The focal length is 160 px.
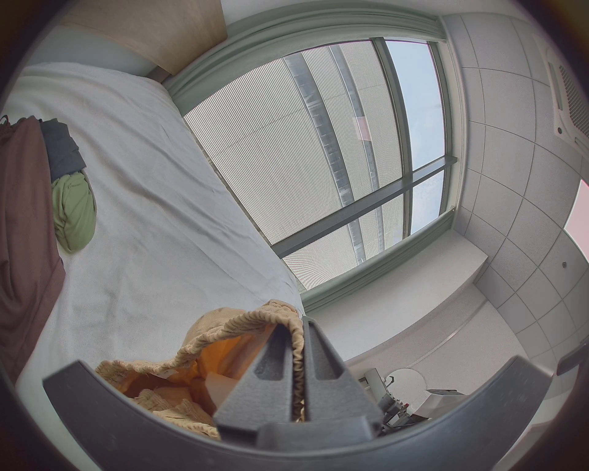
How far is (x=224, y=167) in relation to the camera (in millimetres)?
1049

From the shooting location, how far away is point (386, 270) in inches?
76.06

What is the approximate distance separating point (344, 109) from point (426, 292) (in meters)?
2.194

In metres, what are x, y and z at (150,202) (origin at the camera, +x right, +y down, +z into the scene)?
(-0.382, -0.088, 0.327)

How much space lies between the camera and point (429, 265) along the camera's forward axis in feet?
5.790

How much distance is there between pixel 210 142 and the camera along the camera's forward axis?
0.921 m

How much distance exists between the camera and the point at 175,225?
15.65 inches

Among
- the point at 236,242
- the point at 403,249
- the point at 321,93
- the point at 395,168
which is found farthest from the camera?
the point at 403,249

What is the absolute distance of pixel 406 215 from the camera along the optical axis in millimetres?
1669

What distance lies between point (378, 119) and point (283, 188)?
105.9 centimetres

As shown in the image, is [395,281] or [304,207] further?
[395,281]

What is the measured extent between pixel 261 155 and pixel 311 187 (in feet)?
1.638

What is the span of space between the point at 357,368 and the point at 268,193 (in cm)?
254.1

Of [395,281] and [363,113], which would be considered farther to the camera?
[395,281]

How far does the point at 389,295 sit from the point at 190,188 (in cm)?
225.1

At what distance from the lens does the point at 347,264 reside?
1818 millimetres

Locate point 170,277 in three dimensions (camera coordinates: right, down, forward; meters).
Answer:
(-0.293, 0.097, 0.309)

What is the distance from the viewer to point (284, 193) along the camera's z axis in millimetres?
1299

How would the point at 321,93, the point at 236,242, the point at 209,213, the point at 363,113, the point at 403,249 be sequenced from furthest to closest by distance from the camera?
the point at 403,249 > the point at 363,113 > the point at 321,93 > the point at 236,242 > the point at 209,213

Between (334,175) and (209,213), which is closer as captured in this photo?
(209,213)

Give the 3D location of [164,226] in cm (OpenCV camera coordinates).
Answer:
(-35.0, -2.4, 35.3)

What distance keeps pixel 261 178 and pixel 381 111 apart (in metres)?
1.206

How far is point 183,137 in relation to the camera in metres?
0.644
